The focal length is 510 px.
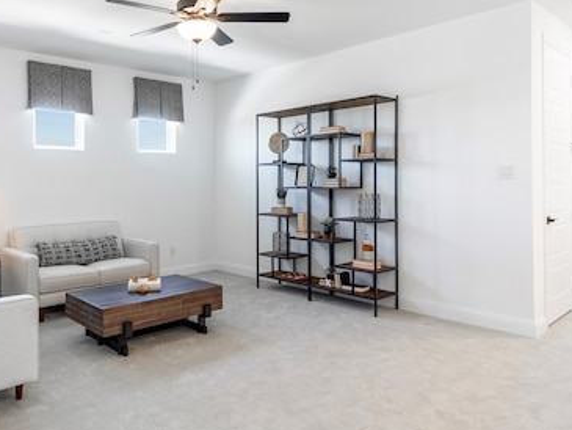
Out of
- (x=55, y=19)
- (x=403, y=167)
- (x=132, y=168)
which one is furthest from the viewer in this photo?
(x=132, y=168)

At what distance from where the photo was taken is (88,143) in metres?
5.75

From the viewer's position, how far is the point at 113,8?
395 centimetres

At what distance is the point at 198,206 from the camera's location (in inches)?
275

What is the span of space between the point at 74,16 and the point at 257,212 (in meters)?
2.93

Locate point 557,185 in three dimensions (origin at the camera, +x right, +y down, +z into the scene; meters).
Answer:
(2.39, -0.27, 4.84)

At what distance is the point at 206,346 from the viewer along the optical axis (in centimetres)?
392

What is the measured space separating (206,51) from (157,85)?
122 cm

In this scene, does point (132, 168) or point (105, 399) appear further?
point (132, 168)

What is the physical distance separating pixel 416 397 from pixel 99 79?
15.8 feet

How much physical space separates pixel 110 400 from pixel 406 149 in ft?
11.5

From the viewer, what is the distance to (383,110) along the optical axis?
5.25 m

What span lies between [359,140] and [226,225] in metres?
2.38

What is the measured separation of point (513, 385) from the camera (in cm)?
338

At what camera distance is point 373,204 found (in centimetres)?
514

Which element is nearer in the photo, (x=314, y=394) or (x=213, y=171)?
(x=314, y=394)

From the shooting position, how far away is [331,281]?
17.8 feet

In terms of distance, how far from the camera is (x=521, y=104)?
435 centimetres

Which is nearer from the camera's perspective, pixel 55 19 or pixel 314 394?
pixel 314 394

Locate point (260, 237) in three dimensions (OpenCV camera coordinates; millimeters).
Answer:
(-340, 280, 6532)

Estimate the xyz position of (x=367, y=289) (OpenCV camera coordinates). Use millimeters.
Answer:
(789, 731, 5257)

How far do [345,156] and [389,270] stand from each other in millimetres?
1358

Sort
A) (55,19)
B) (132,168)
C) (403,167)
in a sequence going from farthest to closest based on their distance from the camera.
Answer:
(132,168) > (403,167) > (55,19)
